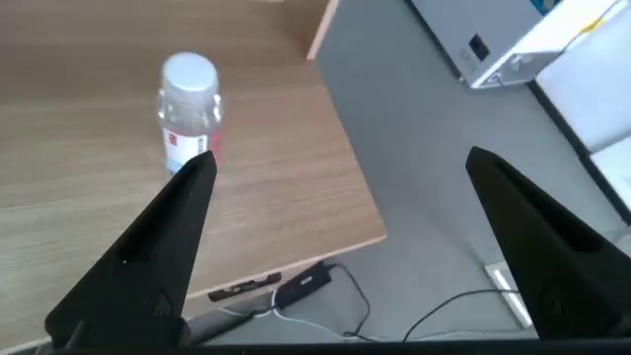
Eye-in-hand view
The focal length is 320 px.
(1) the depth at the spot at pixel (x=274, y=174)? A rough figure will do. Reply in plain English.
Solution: Along the camera's viewing axis, the spot at pixel (x=274, y=174) is 46 cm out.
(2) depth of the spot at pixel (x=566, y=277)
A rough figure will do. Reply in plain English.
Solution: The range from the camera to the spot at pixel (x=566, y=277) is 7 cm.
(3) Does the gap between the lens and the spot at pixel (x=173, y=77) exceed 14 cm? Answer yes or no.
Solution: yes
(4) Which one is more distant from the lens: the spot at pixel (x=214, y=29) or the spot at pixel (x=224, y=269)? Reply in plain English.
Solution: Of the spot at pixel (x=214, y=29) and the spot at pixel (x=224, y=269), the one farther from the camera is the spot at pixel (x=214, y=29).
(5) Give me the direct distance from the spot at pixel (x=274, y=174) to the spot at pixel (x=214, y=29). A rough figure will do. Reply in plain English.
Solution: A string stretched from the spot at pixel (x=274, y=174) to the spot at pixel (x=214, y=29) would measure 27 cm.
